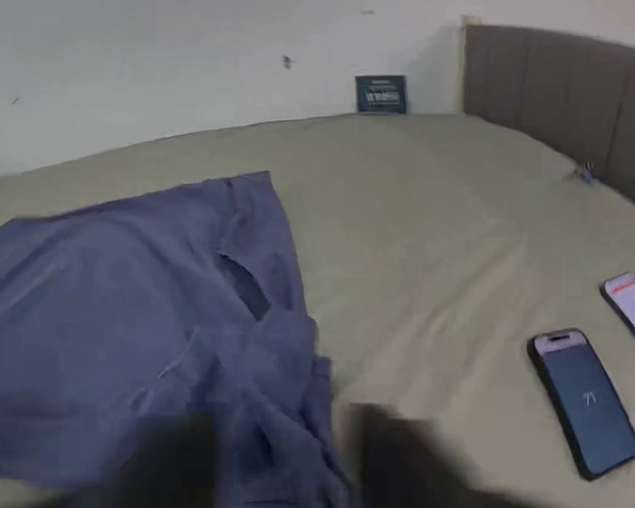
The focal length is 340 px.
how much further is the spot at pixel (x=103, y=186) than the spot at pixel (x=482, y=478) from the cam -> 452 mm
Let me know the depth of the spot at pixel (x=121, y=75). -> 883 mm
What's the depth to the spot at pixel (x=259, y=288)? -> 347 mm
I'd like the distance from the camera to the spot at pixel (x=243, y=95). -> 1008 mm
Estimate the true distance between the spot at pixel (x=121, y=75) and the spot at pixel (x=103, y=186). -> 514 mm
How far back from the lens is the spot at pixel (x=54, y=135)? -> 929 mm
